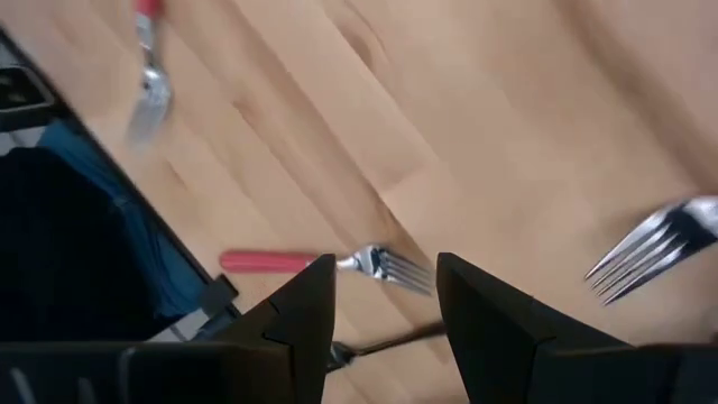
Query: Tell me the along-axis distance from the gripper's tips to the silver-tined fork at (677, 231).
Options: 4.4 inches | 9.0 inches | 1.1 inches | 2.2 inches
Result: 2.2 inches
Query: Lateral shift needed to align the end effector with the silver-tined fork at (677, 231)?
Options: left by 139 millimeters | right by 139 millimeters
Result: right by 139 millimeters
